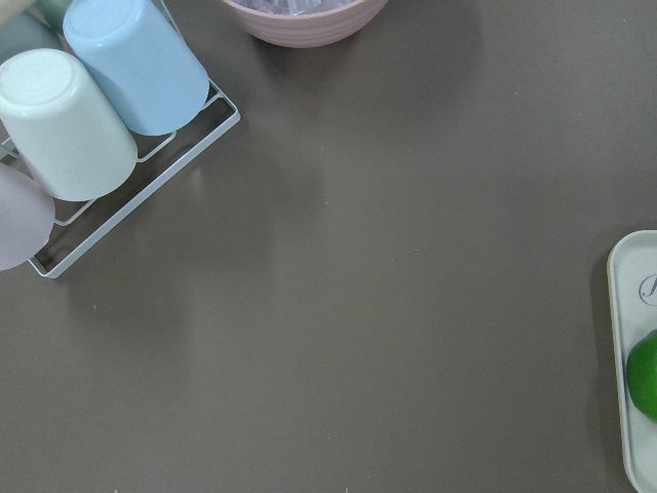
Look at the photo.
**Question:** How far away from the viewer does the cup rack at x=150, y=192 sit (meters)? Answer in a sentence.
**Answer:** Looking through the camera, the cup rack at x=150, y=192 is about 0.434 m away.

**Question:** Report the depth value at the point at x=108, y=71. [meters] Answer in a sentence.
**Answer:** Relative to the camera, the point at x=108, y=71 sits at a depth of 0.304 m.

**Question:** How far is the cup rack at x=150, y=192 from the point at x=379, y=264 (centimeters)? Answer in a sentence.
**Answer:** The straight-line distance between the cup rack at x=150, y=192 and the point at x=379, y=264 is 21.7 cm.

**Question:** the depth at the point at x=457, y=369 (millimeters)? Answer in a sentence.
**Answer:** From where the picture was taken, the point at x=457, y=369 is about 398 mm away.

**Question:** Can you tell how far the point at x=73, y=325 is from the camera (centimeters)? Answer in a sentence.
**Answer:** From the lens, the point at x=73, y=325 is about 41.6 cm away.

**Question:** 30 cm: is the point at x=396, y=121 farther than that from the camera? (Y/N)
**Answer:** Y

